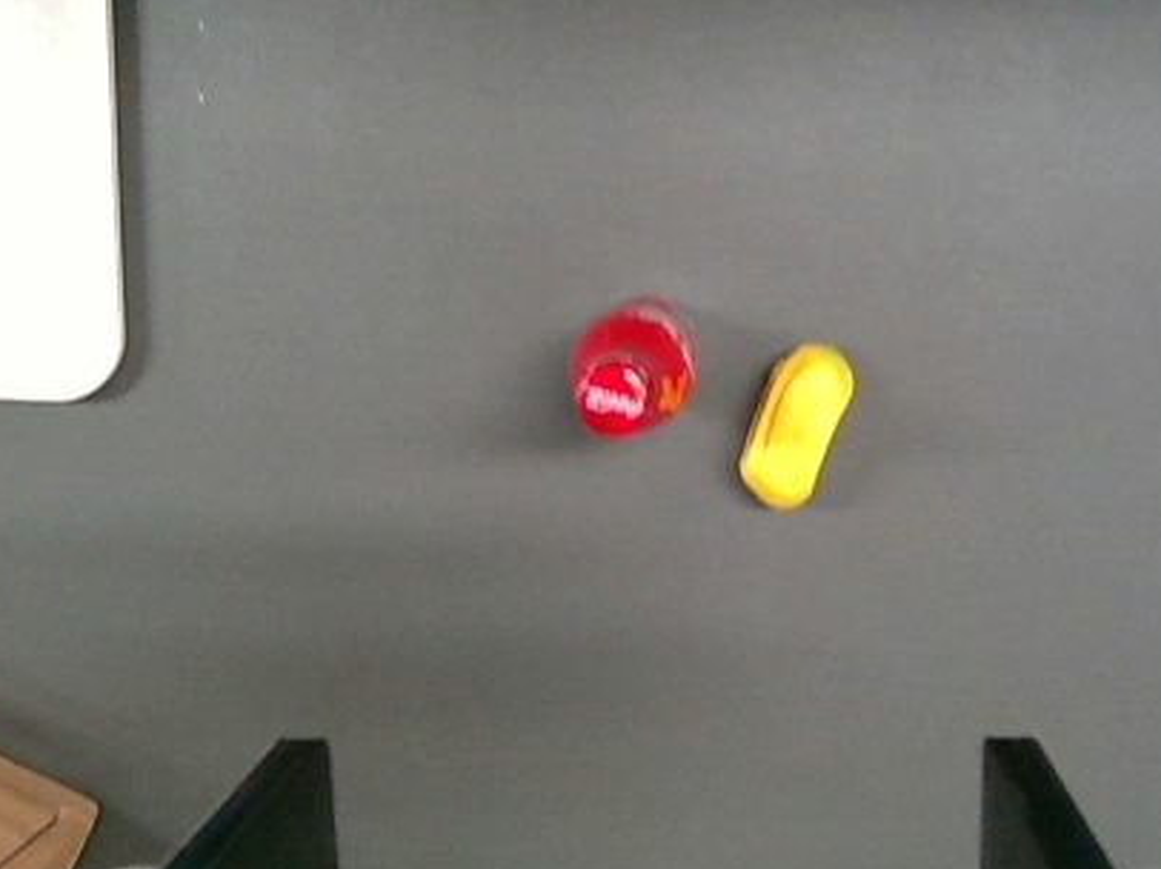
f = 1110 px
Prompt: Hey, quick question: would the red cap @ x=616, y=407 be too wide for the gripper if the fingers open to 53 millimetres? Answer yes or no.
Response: No

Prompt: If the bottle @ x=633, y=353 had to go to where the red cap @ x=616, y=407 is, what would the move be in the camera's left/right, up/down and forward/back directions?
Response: Left: 4 millimetres / down: 20 millimetres / back: 27 millimetres

